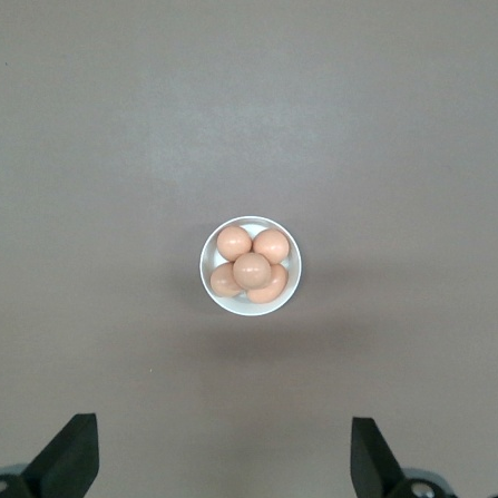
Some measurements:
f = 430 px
[INFO] the white bowl at pixel x=240, y=305 width estimate: 121 mm.
[INFO] gripper opening for the brown egg at pixel x=252, y=270: 42 mm.
